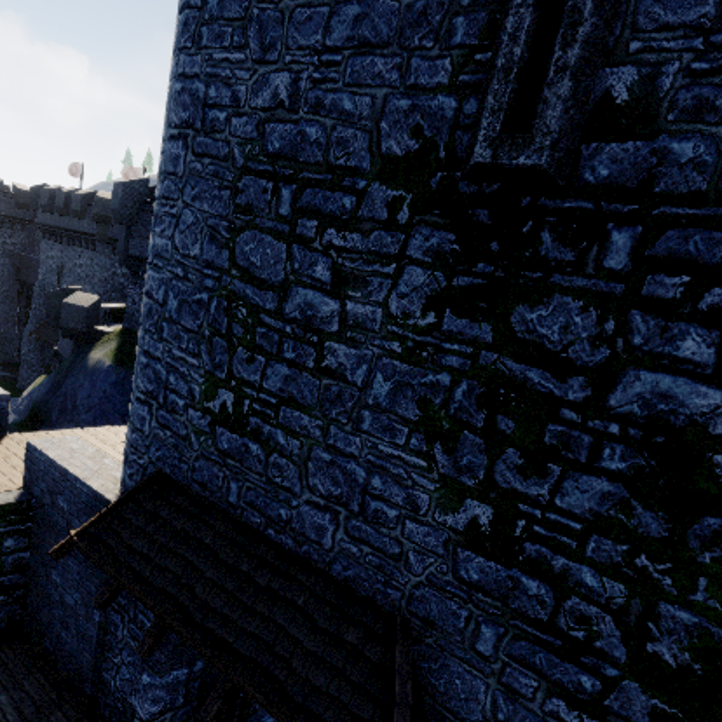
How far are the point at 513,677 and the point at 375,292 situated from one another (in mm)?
3872

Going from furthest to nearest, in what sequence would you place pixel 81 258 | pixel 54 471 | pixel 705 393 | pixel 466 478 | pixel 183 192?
1. pixel 81 258
2. pixel 54 471
3. pixel 183 192
4. pixel 466 478
5. pixel 705 393

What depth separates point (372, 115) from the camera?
5.91 metres

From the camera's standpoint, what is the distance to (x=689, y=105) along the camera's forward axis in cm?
443

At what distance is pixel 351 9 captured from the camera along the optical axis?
6.09 meters

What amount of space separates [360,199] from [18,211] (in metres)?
60.4

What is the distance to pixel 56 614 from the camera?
9337mm

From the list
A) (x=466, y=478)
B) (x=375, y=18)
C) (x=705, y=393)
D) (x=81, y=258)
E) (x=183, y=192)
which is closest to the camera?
(x=705, y=393)

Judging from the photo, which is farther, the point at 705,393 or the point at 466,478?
the point at 466,478

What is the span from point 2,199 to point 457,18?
199 ft

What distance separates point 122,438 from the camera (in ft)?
45.7

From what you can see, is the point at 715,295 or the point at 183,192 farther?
the point at 183,192

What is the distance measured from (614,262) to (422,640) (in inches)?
151

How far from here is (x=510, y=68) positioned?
16.4 ft

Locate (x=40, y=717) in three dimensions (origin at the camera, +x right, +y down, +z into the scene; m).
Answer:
(-5.32, 5.91, 8.12)

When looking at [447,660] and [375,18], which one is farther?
[375,18]

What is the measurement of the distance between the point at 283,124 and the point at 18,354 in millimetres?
61320

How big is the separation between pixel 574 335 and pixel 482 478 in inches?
57.1

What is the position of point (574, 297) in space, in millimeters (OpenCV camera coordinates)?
(1688, -474, 4775)

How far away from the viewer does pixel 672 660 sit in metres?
4.23

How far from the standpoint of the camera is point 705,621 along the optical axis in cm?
414

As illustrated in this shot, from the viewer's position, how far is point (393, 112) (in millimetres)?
5779

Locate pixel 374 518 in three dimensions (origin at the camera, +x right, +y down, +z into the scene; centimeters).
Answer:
(13, 167, 574)
